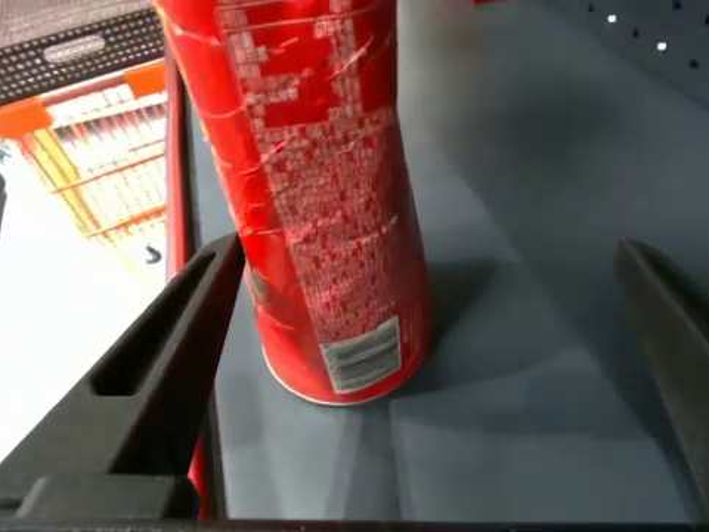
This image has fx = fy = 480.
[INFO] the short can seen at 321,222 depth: 12.8cm
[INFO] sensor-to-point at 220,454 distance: 18.0cm
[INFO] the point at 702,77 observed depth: 24.9cm
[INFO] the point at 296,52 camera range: 10.3cm
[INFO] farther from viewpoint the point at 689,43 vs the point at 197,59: The point at 689,43
